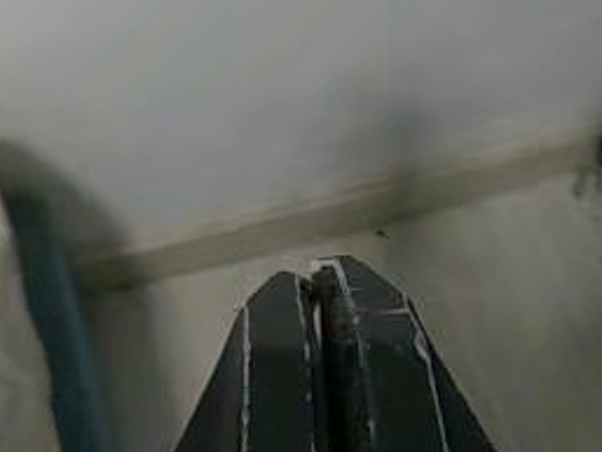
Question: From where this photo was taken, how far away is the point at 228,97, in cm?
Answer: I'd estimate 61.2cm.

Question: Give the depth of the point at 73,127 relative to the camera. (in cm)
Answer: Approximately 58.5cm.

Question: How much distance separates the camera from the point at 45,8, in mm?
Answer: Close to 480mm.

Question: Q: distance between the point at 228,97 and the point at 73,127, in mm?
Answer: 101mm

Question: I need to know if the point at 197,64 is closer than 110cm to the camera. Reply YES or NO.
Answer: YES

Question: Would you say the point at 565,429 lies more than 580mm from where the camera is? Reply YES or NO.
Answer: YES

